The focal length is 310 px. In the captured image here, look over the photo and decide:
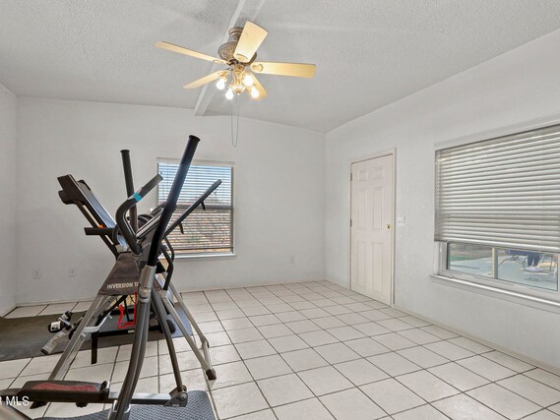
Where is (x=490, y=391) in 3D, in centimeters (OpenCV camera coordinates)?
(151, 130, 224)

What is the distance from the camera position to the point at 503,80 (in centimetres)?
289

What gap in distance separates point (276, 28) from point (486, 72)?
2.09m

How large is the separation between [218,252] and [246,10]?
3.55m

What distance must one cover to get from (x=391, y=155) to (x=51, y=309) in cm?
484

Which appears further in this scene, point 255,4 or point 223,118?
point 223,118

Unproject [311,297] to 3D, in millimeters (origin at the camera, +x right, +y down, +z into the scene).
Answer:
(462, 1290, 4562)

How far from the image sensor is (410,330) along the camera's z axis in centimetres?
337

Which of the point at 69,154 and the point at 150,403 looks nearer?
the point at 150,403

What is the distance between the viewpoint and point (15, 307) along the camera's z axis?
12.9ft

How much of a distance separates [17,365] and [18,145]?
2.90 metres

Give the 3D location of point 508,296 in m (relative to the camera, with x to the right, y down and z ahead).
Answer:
(2.05, 0.78, 2.80)

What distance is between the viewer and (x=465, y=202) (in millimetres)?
3242

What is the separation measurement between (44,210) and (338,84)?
415cm

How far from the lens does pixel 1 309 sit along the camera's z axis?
11.9 feet

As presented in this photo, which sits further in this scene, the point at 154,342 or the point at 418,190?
the point at 418,190

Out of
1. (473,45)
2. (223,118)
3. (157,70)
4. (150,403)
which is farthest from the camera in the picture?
(223,118)

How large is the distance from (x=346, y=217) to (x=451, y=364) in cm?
280

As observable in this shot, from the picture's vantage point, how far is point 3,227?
3.71m

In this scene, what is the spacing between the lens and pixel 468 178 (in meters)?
3.21

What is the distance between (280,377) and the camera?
94.7 inches

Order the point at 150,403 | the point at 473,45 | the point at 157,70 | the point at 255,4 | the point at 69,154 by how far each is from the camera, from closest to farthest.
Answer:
the point at 150,403
the point at 255,4
the point at 473,45
the point at 157,70
the point at 69,154

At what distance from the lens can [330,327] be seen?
3.43m
